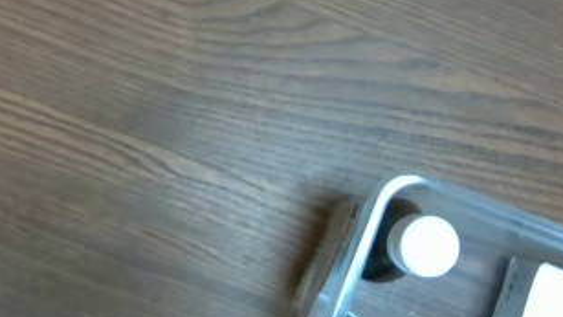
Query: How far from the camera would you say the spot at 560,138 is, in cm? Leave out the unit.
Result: 44.3
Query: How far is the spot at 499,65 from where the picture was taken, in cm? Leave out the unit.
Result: 43.8
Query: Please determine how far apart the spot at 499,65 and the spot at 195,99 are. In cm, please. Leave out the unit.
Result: 21.4
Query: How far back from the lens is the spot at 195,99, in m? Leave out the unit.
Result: 0.390
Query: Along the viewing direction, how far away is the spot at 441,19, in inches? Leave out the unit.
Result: 17.0
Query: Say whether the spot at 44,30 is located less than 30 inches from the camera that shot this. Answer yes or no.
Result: Yes.
